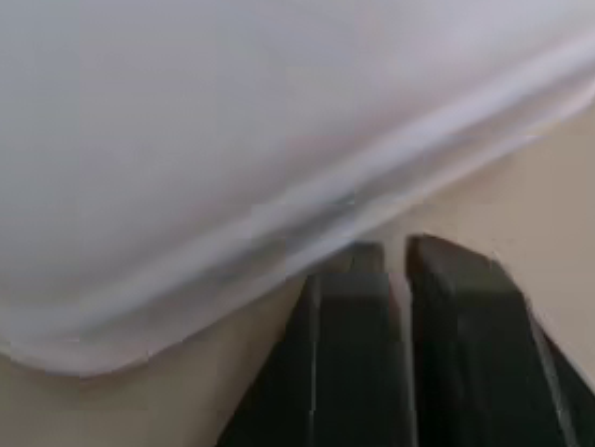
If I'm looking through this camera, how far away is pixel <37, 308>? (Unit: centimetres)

7.6

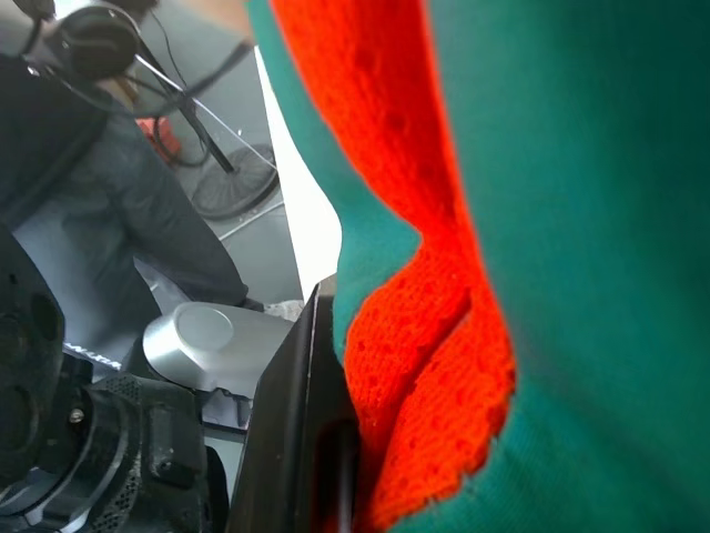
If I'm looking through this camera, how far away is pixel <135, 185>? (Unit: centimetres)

68.6

